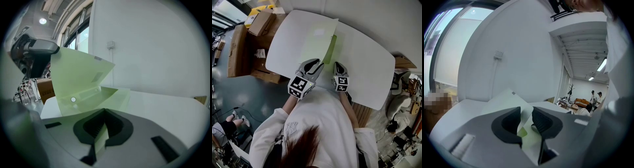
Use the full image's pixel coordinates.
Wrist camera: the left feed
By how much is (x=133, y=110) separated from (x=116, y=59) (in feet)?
1.597

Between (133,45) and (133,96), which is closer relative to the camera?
(133,96)

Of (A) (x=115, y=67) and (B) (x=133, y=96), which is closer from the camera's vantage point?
(B) (x=133, y=96)

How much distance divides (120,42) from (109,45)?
0.128m

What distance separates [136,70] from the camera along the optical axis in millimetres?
417

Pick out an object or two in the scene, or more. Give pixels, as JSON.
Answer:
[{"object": "tiny label", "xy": [97, 58]}, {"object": "small round stud", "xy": [73, 99]}, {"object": "back leaf", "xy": [115, 95]}]

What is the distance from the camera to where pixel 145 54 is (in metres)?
0.335

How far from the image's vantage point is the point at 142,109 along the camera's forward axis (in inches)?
7.20

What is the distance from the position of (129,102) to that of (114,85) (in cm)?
33.0

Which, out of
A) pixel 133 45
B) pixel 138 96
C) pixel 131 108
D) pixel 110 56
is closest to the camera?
pixel 131 108

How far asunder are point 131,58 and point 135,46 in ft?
0.425

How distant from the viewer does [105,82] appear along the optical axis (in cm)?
62.2

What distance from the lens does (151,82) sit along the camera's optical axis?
14.11 inches

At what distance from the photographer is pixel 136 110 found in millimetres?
185

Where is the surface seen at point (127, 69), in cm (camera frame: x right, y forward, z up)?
(21.3, 45.8, 14.0)

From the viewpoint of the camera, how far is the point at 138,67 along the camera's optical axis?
401 millimetres

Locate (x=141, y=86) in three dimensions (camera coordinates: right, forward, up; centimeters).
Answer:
(33.8, 41.4, -2.6)

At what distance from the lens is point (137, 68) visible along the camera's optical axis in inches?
16.01
